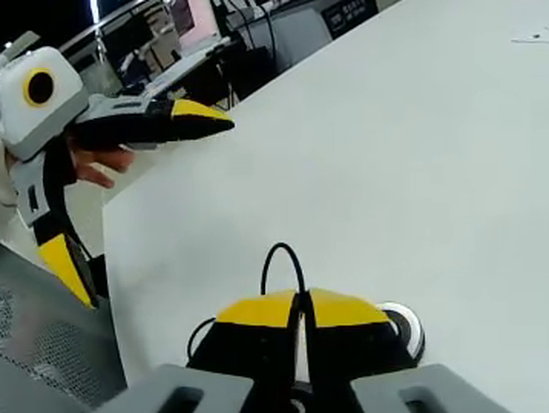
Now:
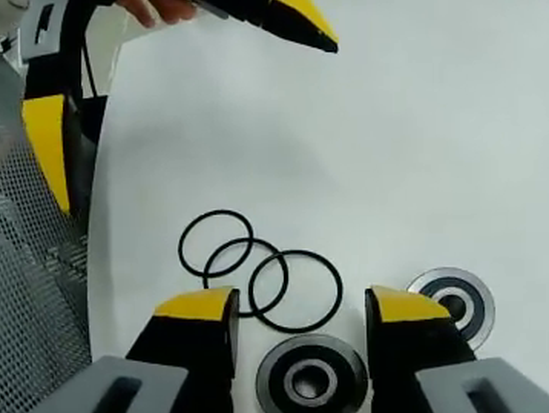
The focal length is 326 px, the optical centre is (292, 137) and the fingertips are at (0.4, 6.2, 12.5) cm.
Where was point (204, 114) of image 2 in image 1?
[183, 249]
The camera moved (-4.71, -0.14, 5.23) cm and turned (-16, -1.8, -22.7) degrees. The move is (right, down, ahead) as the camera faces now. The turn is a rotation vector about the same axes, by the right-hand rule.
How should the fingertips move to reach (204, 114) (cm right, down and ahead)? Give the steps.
In image 1: (183, 249)
Lens distortion: too large to triangulate
Estimated depth ≈ 27.0 cm
Right of the camera = (x - centre x) · depth / focal length = (204 - 292) · 27.0 / 326 = -7.3 cm
Down from the camera = (y - centre y) · depth / focal length = (114 - 137) · 27.0 / 326 = -1.9 cm
Offset = (right, down, depth) - fingertips = (-7.3, -1.9, 27.0) - (0.4, 6.2, 12.5) = (-7.7, -8.1, 14.5) cm
Between the fingers? no
